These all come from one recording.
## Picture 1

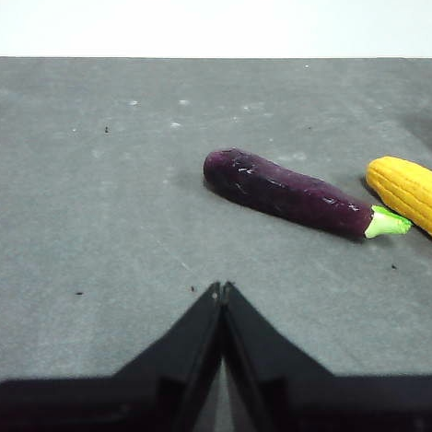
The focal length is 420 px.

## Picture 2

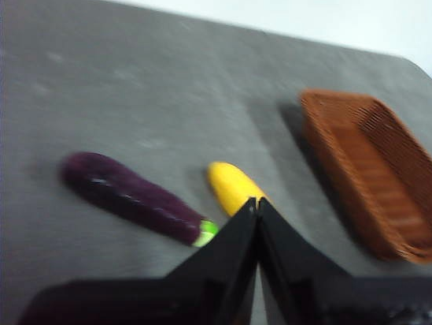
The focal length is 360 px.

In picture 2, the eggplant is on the left.
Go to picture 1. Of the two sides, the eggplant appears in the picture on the right.
